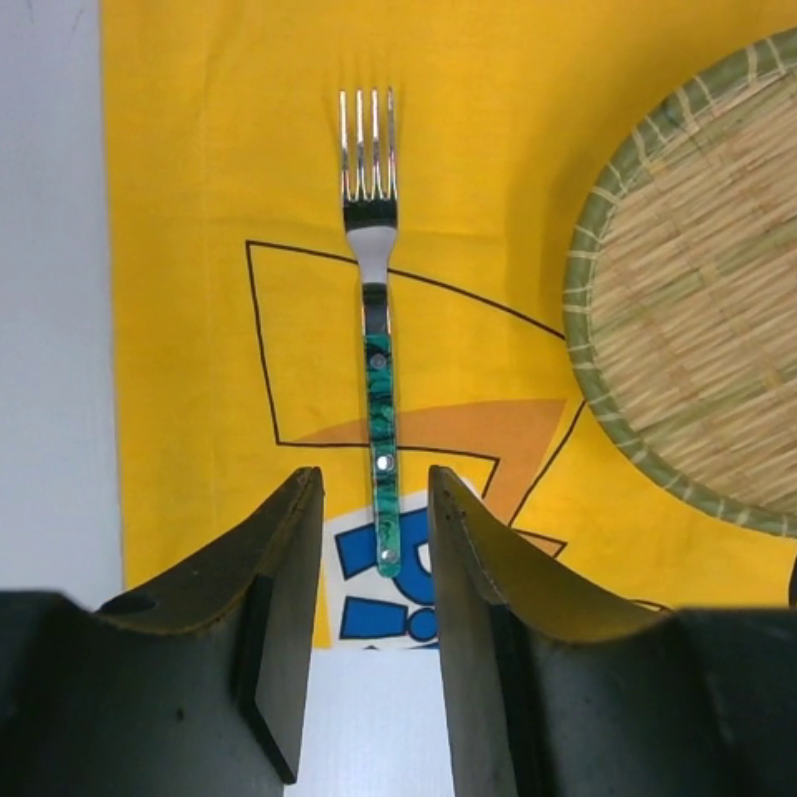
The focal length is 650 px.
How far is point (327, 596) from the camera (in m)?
0.313
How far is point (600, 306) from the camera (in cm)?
26.0
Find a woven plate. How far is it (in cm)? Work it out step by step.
Location: (728, 294)
Opposite edges: (728, 58), (728, 520)
Size in pixels = 520 - 58 = 462 px
Real size ≈ 16.7 cm
Distance from the camera = focal length · real size / size in pixels = 650 · 16.7 / 462 = 23.5 cm
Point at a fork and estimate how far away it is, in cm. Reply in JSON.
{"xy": [369, 203], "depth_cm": 28.0}
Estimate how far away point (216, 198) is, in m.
0.278
